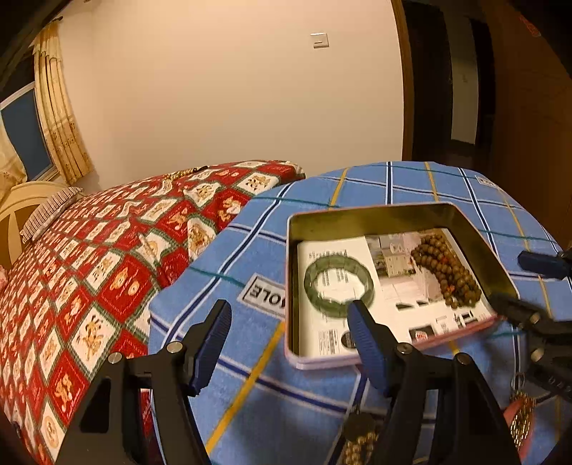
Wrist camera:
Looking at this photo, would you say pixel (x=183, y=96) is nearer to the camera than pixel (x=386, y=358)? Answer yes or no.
No
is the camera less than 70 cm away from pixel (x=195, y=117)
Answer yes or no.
No
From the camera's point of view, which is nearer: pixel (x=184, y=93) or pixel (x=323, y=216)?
pixel (x=323, y=216)
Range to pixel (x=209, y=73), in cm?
102.6
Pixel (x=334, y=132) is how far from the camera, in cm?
116.7
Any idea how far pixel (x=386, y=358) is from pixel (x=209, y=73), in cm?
160.0
